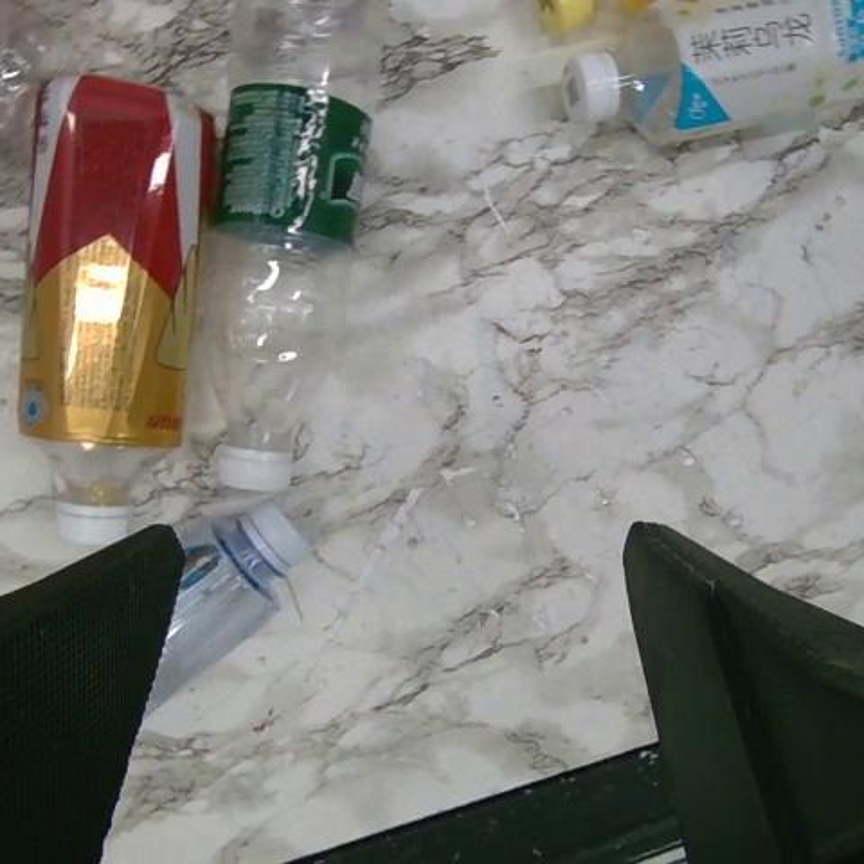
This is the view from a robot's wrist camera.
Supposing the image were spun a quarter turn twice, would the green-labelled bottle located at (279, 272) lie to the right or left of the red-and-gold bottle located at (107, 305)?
left
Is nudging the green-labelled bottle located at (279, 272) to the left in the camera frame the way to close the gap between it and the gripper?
no
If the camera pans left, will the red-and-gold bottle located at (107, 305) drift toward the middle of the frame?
yes
